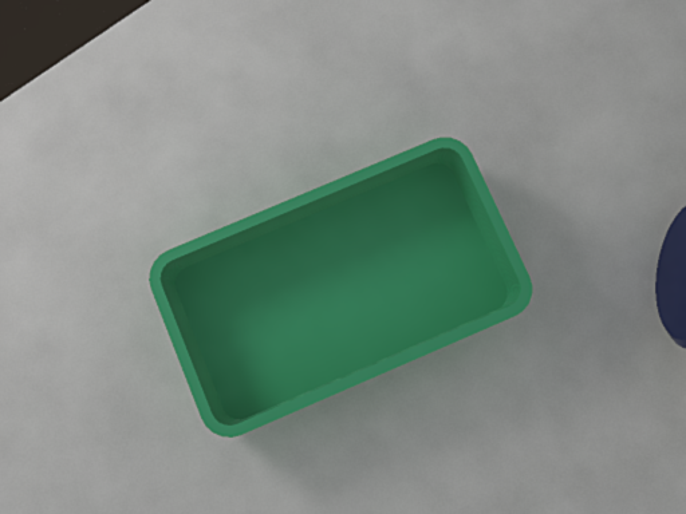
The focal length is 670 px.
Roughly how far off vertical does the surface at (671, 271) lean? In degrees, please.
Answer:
Approximately 0 deg.
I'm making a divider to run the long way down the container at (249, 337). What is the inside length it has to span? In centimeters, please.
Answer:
Approximately 16 centimeters.
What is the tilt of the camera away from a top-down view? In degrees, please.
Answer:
Approximately 8 deg.
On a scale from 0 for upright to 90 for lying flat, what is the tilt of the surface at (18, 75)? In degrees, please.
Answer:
Approximately 0 deg.
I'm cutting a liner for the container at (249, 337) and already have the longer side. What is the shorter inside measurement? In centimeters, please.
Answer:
Approximately 8 centimeters.
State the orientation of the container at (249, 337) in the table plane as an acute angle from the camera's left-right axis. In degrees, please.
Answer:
Approximately 23 deg.
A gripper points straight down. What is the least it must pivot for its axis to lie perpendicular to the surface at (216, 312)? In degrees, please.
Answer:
Approximately 0 deg.
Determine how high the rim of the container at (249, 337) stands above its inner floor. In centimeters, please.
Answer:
Approximately 3 centimeters.
